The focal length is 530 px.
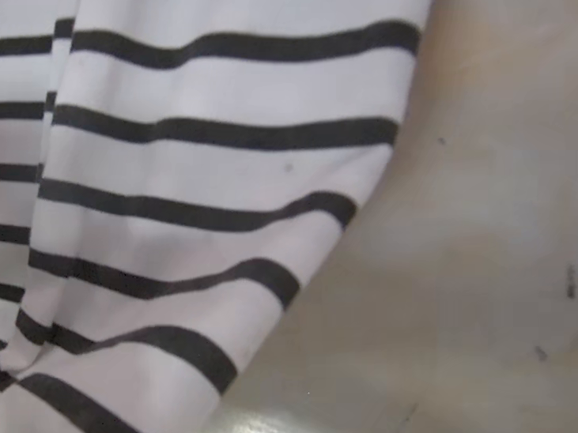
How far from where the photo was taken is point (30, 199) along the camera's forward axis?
0.152m

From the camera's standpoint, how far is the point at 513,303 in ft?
0.437

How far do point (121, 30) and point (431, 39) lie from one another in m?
0.070

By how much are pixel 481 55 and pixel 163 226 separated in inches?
2.94

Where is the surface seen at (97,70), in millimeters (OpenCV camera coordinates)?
(-49, -36, 135)

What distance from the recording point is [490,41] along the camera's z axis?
13.4 centimetres

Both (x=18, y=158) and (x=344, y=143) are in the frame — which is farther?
(x=18, y=158)

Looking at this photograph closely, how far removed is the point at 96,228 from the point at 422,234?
7.8 cm

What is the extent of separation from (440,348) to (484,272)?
17 mm

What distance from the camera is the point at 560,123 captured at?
0.132 meters

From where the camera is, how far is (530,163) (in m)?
0.133

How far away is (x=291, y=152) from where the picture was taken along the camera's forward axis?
0.133 m

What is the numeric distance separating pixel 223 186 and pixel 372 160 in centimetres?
3.2

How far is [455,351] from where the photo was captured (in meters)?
0.135

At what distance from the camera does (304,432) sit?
0.141m

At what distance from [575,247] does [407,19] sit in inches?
2.11

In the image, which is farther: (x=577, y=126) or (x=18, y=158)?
(x=18, y=158)

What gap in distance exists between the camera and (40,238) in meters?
0.139

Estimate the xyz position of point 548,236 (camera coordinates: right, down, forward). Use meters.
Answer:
(0.048, 0.005, 0.132)

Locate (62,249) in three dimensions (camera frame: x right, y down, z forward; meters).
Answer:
(-0.062, 0.008, 0.140)
